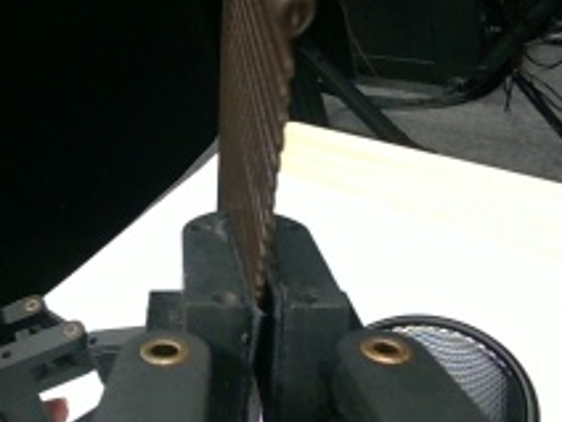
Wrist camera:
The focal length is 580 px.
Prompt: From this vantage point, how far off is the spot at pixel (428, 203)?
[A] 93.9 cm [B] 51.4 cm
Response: B

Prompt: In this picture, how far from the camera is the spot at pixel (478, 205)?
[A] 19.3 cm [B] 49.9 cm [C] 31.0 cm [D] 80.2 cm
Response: B

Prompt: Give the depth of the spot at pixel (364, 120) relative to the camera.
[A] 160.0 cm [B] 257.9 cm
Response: A

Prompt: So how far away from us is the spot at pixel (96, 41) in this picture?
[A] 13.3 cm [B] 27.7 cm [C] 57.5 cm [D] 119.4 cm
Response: D

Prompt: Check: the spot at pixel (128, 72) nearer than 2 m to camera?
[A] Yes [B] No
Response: A

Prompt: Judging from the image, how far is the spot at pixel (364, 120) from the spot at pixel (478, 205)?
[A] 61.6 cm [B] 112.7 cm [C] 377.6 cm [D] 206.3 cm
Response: B

